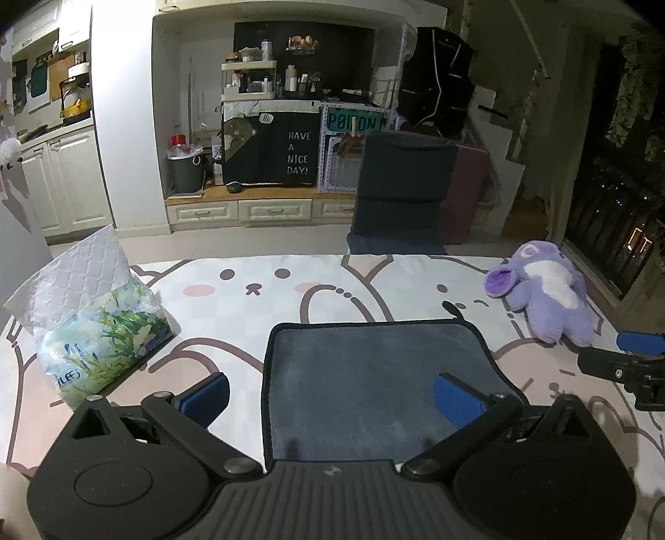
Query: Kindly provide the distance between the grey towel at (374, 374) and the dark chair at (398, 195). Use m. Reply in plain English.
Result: 0.92 m
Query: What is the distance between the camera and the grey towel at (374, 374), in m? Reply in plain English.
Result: Roughly 0.35 m.
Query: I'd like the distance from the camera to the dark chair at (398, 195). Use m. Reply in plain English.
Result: Somewhere near 1.10 m.
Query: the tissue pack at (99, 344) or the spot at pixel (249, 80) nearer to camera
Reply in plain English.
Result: The tissue pack at (99, 344) is closer.
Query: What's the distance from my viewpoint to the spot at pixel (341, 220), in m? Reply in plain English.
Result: About 2.07 m from the camera.
